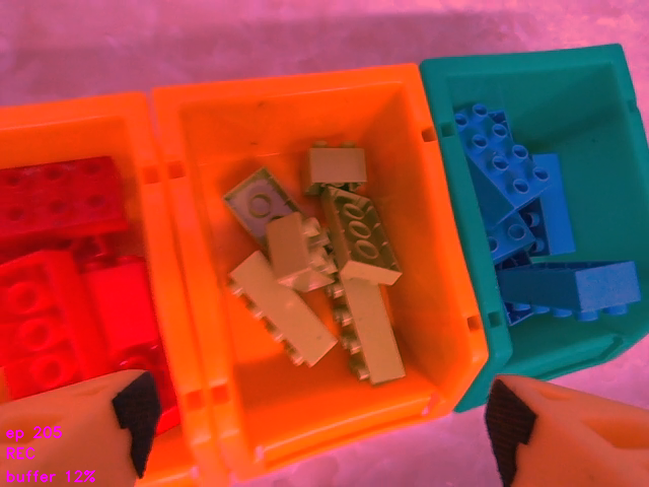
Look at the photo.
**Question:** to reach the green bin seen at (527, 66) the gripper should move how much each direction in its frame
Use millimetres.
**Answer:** right by 104; up by 66; forward by 149

